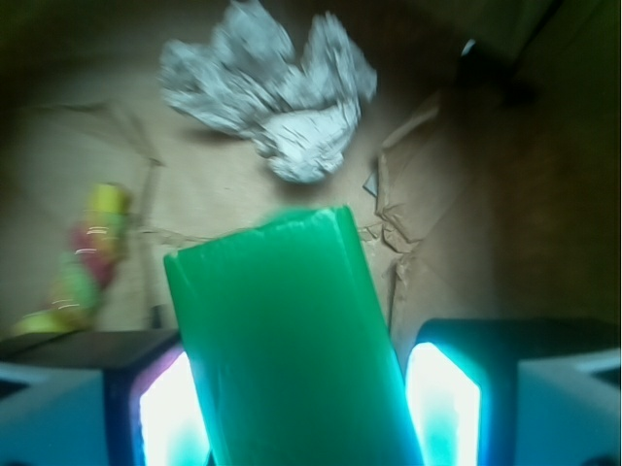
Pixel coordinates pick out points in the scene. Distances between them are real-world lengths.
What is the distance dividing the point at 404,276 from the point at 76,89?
175 millimetres

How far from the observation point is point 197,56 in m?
0.122

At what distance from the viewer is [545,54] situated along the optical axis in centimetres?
8.6

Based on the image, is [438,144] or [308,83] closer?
[308,83]

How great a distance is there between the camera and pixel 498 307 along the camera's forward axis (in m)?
0.149

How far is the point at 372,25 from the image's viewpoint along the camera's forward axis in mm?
134

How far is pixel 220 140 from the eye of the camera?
0.146 meters

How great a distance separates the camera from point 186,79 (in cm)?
12.5

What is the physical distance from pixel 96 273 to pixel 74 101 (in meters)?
0.081

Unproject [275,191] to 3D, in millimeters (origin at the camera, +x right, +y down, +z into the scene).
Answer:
(-9, -21, 146)

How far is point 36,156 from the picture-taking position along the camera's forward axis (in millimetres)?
137

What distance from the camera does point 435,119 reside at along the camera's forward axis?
0.148 m

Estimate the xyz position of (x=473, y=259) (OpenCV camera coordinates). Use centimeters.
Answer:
(8.5, 1.1, 15.1)

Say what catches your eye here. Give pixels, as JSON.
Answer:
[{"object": "green block", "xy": [287, 340]}]

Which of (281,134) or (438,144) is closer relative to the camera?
(281,134)

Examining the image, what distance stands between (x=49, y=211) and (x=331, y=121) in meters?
0.129

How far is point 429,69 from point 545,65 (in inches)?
2.48
